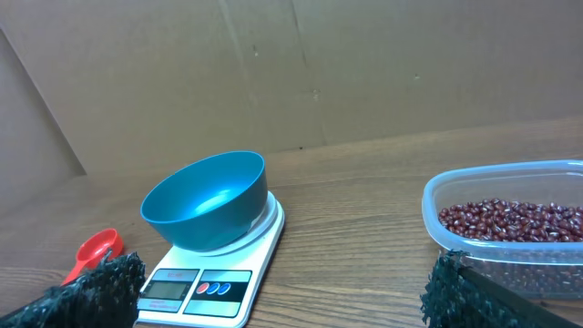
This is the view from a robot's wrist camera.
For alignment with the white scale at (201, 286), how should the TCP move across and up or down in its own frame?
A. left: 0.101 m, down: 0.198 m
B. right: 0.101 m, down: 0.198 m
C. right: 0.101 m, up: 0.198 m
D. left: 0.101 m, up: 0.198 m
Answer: A.
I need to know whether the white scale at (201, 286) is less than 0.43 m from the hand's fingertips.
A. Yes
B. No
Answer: A.
